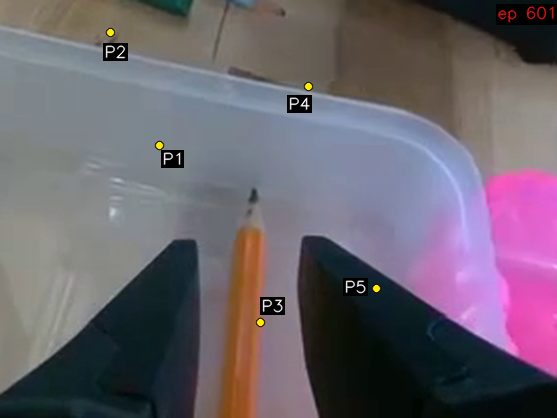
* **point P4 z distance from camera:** 0.205 meters
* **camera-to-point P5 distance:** 0.087 meters
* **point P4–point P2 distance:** 0.064 meters
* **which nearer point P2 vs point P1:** point P1
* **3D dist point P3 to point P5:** 0.071 meters
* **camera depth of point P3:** 0.154 meters
